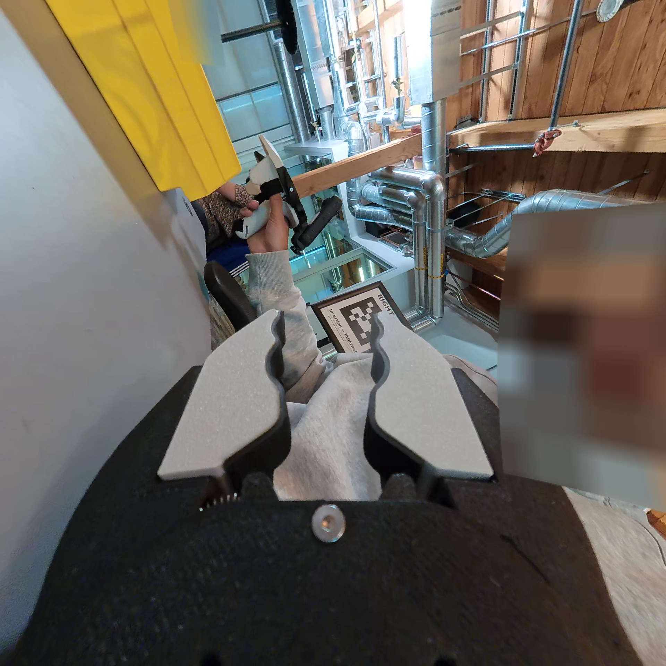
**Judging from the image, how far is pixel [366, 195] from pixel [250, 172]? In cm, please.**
roughly 393.0 centimeters

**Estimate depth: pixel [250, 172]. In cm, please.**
roughly 44.9 centimeters

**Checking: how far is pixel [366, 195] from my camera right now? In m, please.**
roughly 3.950 meters

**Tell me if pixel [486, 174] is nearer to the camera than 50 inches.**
no

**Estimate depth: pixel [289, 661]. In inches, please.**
roughly 1.4 inches

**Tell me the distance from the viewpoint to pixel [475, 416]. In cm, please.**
roughly 7.5 centimeters

